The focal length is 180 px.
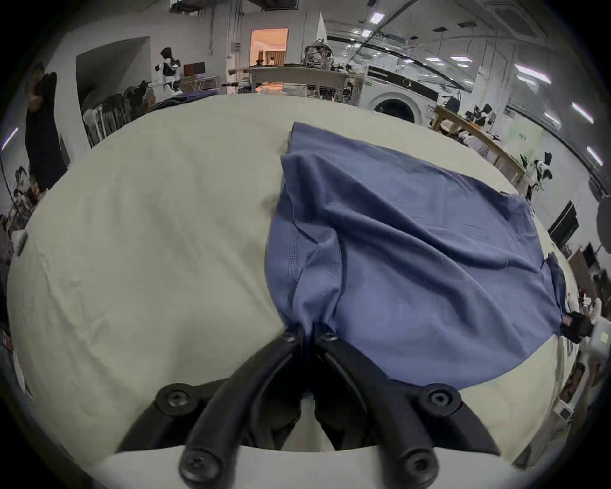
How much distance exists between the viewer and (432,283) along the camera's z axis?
11.1 centimetres

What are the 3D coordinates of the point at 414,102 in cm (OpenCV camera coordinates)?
(80.2, -105.2, 89.5)

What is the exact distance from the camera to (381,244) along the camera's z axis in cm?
11.7

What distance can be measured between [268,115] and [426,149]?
411 mm

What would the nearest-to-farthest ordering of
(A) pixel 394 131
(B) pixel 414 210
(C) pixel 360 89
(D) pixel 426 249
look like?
(D) pixel 426 249
(B) pixel 414 210
(A) pixel 394 131
(C) pixel 360 89

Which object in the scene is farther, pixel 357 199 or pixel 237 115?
pixel 237 115

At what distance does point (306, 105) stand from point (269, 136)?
357 mm

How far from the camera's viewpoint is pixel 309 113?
0.393m

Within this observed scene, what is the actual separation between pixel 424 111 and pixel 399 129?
99.1 centimetres

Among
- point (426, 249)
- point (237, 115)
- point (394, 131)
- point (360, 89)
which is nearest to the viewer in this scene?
point (426, 249)

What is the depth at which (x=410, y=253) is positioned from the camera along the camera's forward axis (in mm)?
115

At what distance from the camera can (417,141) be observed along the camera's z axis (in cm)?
40.6

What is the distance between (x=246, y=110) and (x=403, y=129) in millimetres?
511

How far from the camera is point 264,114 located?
1.133 ft

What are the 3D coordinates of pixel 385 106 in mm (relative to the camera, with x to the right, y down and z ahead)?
(592, -1032, 1008)

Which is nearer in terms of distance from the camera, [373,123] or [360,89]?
[373,123]

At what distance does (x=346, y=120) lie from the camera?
0.391 metres

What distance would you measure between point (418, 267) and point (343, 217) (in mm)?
66

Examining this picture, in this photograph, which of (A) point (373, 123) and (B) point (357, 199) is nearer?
(B) point (357, 199)

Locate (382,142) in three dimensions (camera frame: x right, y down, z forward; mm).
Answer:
(156, -209, 311)

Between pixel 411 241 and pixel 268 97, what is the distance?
2.493 feet

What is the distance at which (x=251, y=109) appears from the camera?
37.7cm

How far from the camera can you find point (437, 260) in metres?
0.111
